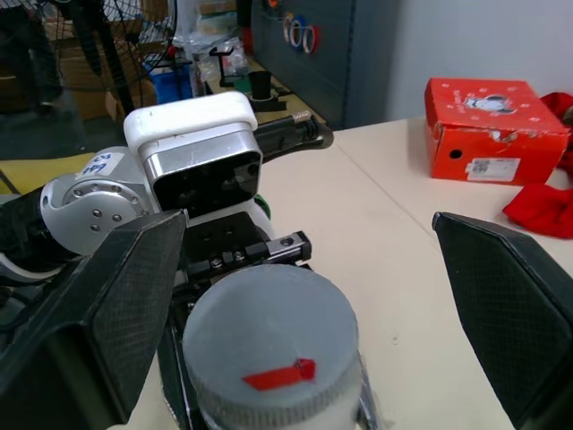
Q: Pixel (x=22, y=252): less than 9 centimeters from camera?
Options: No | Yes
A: No
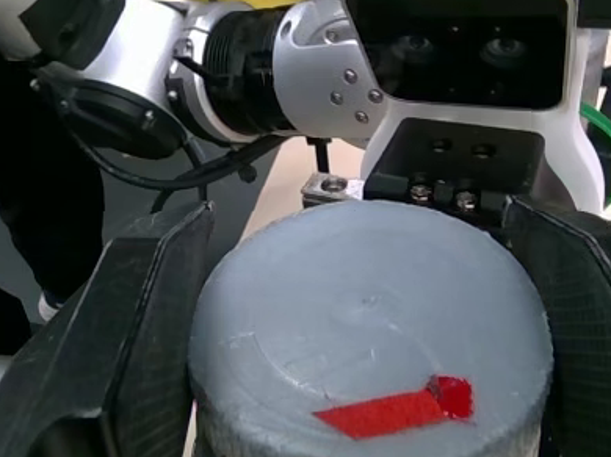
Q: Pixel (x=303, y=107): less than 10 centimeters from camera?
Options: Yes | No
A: No
